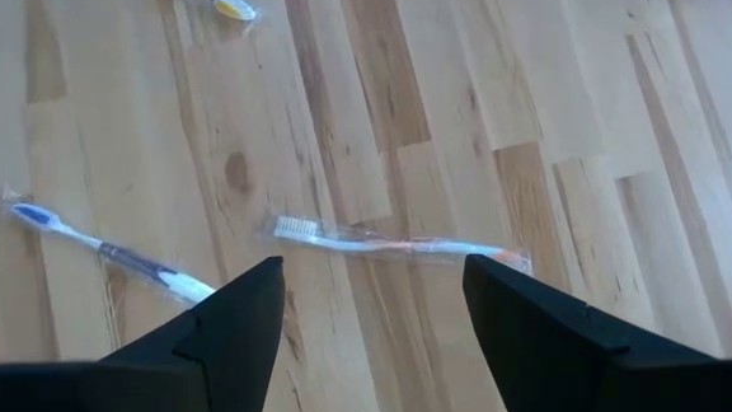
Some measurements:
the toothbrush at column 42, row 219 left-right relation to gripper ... Left
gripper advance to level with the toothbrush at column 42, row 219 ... 18.6 cm
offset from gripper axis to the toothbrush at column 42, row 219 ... Left 23.7 cm / down 6.6 cm
